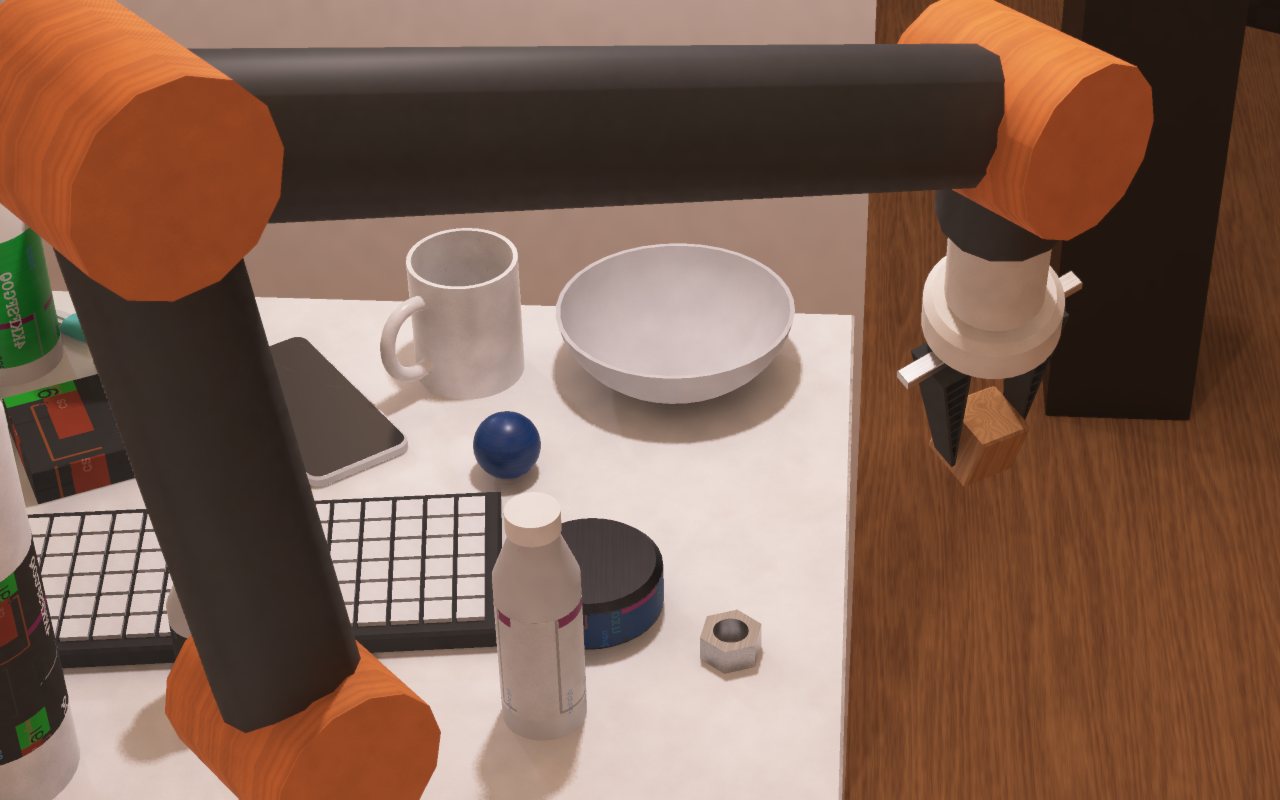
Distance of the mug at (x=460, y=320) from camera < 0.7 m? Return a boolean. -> false
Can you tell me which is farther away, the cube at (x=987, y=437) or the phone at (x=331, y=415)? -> the phone
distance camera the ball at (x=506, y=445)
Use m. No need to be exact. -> 1.5 m
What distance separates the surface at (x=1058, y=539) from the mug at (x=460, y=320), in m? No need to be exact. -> 1.3 m
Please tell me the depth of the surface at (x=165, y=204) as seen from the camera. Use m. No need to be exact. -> 0.8 m
